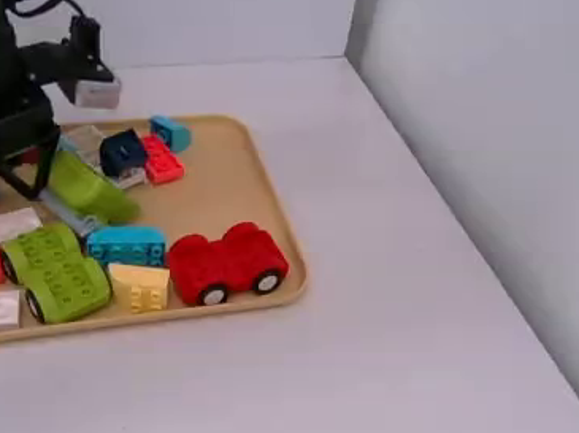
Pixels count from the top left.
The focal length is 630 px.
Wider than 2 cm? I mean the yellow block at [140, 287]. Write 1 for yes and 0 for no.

1

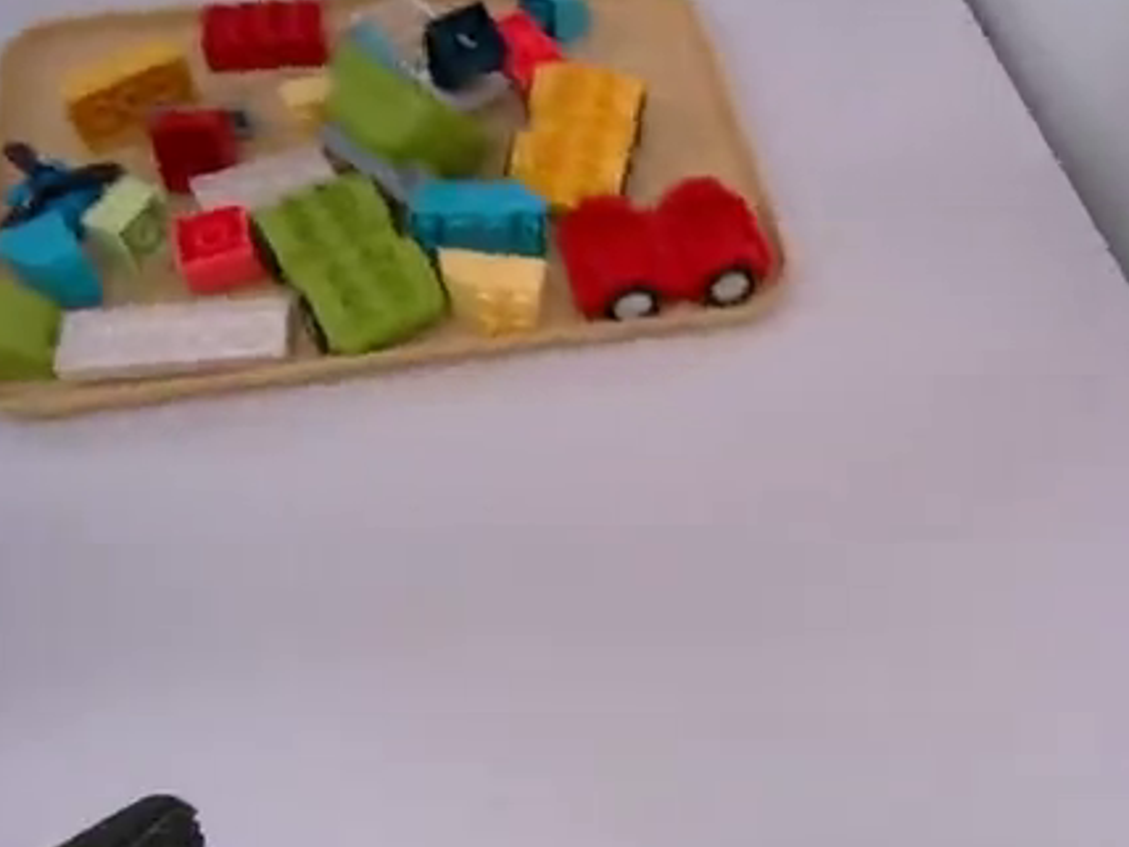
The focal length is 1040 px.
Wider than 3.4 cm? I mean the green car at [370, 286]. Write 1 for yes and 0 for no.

1

